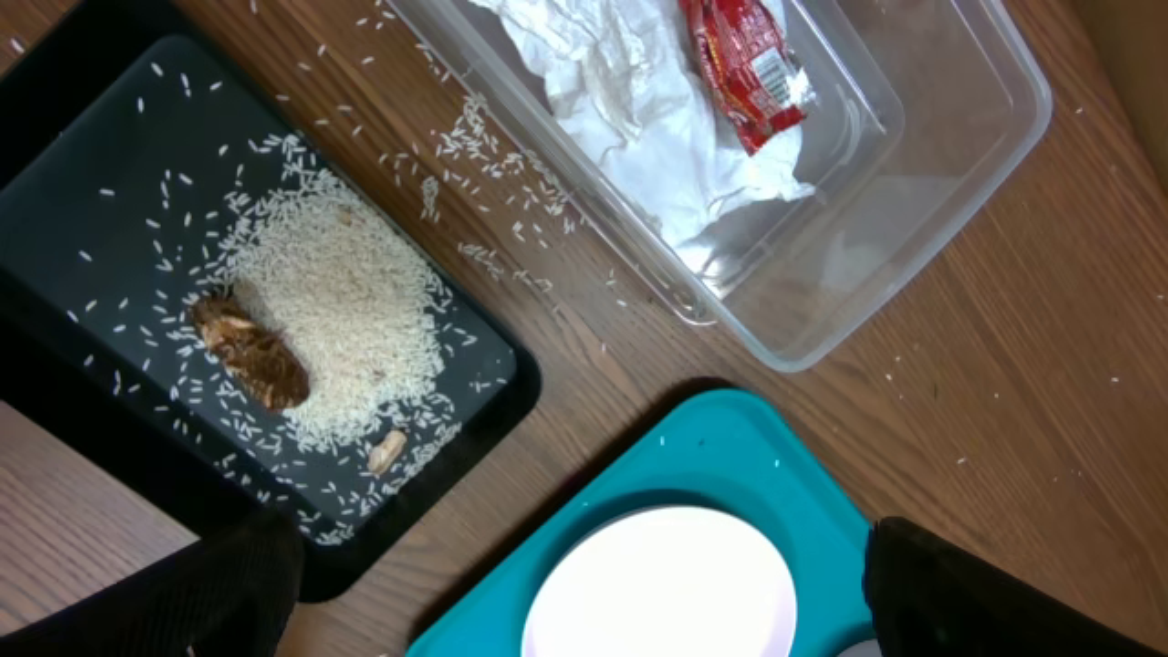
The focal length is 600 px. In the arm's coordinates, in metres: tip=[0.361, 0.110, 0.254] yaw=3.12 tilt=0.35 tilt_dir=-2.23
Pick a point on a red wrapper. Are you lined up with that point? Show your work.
Red wrapper: at (752, 70)
Spot straight below the gripper: (490, 312)
Gap right in the picture ≈ 0.141 m
Gap up in the picture ≈ 0.135 m
Picture right, in the arm's axes = (cos(yaw), sin(yaw)) = (cos(3.12), sin(3.12)) = (-1.000, 0.022)
Picture up, in the arm's axes = (-sin(yaw), cos(yaw)) = (-0.022, -1.000)
Move = gap right × picture right + gap up × picture up = 0.141 × (-1.000, 0.022) + 0.135 × (-0.022, -1.000) = (-0.144, -0.132) m
Target = tip + move = (0.361, 0.110) + (-0.144, -0.132) = (0.217, -0.022) m
Distance to move = √((-0.144)² + (-0.132)²) = 0.195 m
Lined up (within 0.02 m)? 0.195 ≥ 0.02, so no
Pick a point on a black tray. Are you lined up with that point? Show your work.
Black tray: at (92, 145)
Spot straight below the gripper: (490, 312)
Gap right in the picture ≈ -0.192 m
Gap up in the picture ≈ 0.086 m
Picture right, in the arm's axes = (cos(yaw), sin(yaw)) = (cos(3.12), sin(3.12)) = (-1.000, 0.022)
Picture up, in the arm's axes = (-sin(yaw), cos(yaw)) = (-0.022, -1.000)
Move = gap right × picture right + gap up × picture up = -0.192 × (-1.000, 0.022) + 0.086 × (-0.022, -1.000) = (0.190, -0.090) m
Target = tip + move = (0.361, 0.110) + (0.190, -0.090) = (0.551, 0.020) m
Distance to move = √(0.190² + (-0.090)²) = 0.210 m
Lined up (within 0.02 m)? 0.210 ≥ 0.02, so no
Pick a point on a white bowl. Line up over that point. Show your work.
White bowl: at (670, 586)
Spot straight below the gripper: (490, 312)
Gap right in the picture ≈ 0.116 m
Gap up in the picture ≈ -0.188 m
Picture right, in the arm's axes = (cos(yaw), sin(yaw)) = (cos(3.12), sin(3.12)) = (-1.000, 0.022)
Picture up, in the arm's axes = (-sin(yaw), cos(yaw)) = (-0.022, -1.000)
Move = gap right × picture right + gap up × picture up = 0.116 × (-1.000, 0.022) + (-0.188) × (-0.022, -1.000) = (-0.112, 0.191) m
Target = tip + move = (0.361, 0.110) + (-0.112, 0.191) = (0.249, 0.301) m
Distance to move = √((-0.112)² + 0.191²) = 0.221 m
Lined up already (within 0.02 m)? 0.221 ≥ 0.02, so no
